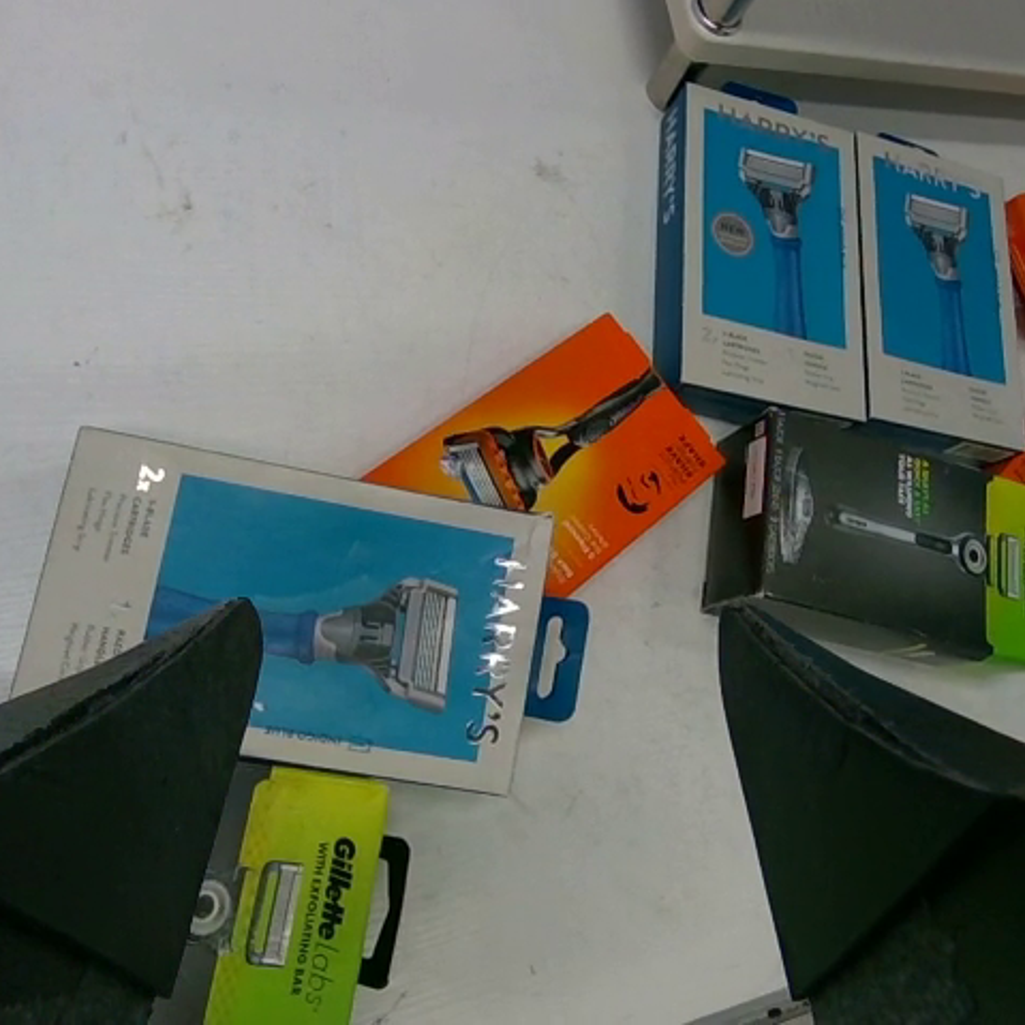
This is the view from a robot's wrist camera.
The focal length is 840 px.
Q1. If a spotlight crossed the photo starting at the left edge, would it light the light blue pack at x=760, y=277 before or after lighting the centre?
(a) before
(b) after
A1. (b)

Q2. Of the two sideways gaps around the light blue pack at x=760, y=277, is the gap to the left border the larger one?
(a) yes
(b) no
A2. (a)

